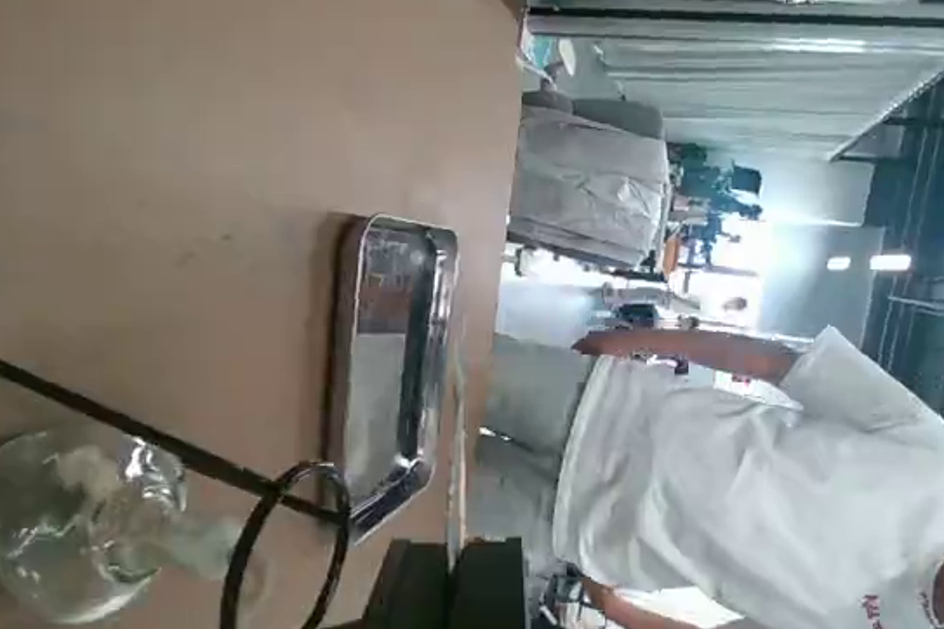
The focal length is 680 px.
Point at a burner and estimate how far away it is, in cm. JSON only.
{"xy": [54, 522], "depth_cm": 24.5}
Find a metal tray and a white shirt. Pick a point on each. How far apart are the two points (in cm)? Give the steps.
Metal tray: pixel (392, 372), depth ≈ 61.5 cm
White shirt: pixel (737, 494), depth ≈ 95.2 cm
Difference in the image plane ≈ 47.2 cm
Depth difference = 95.2 - 61.5 = 33.7 cm
Total distance = √(difference in the image plane² + depth difference²) = √(47.2² + 33.7²) = 58.0 cm
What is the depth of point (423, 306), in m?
0.66
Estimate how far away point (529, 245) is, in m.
1.83
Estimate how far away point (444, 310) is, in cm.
67.4
